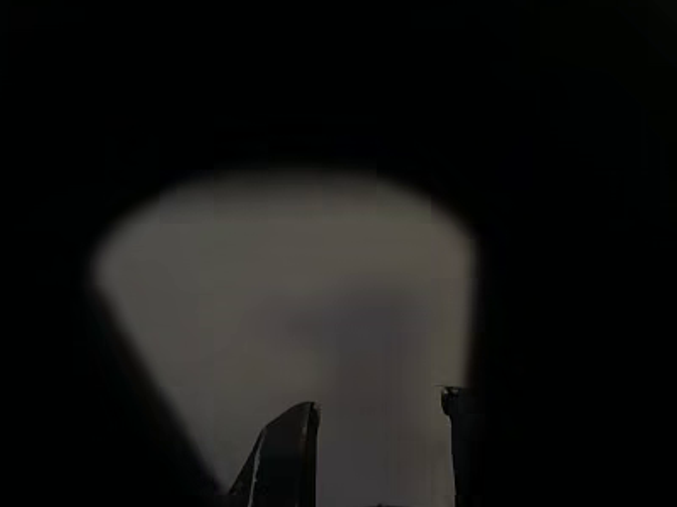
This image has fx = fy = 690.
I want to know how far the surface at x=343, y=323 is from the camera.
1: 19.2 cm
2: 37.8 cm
2
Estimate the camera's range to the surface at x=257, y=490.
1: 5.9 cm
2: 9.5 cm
2
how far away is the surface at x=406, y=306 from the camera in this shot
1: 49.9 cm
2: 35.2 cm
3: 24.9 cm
2
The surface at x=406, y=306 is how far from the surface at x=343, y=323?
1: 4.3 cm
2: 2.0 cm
1
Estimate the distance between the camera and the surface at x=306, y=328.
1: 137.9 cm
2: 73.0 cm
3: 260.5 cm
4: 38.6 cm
4
